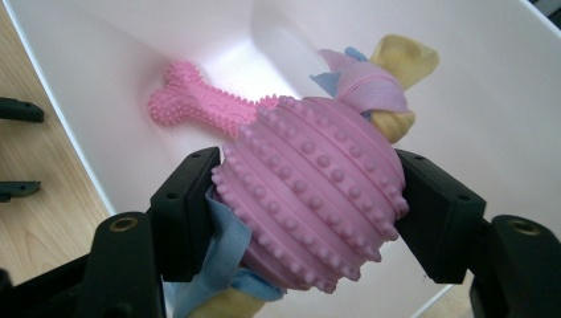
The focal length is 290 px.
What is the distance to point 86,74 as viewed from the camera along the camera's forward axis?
0.16 m

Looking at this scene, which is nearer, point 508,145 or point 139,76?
point 508,145

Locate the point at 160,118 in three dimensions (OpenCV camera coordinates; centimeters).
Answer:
(-10.0, -3.3, 23.9)

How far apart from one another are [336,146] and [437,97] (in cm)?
14.7

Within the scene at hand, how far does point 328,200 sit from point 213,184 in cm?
3.5

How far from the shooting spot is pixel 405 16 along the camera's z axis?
172 millimetres

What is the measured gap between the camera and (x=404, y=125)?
9.0 cm

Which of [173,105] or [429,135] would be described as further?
[173,105]

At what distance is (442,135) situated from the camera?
0.20m

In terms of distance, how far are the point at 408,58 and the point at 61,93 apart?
0.13 metres

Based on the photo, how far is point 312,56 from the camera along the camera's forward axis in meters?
0.27

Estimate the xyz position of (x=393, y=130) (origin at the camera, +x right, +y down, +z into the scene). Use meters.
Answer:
(0.035, -0.009, 0.090)

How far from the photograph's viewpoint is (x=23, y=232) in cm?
23.8

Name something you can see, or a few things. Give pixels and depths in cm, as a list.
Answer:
- pink studded bone (199, 105): 23.4 cm
- pink studded ball toy (311, 192): 7.2 cm

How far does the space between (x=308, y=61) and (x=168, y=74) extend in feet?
0.41

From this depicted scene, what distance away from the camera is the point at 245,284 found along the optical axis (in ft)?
0.26

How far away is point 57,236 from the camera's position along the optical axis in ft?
0.78

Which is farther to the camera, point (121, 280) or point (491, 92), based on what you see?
point (491, 92)
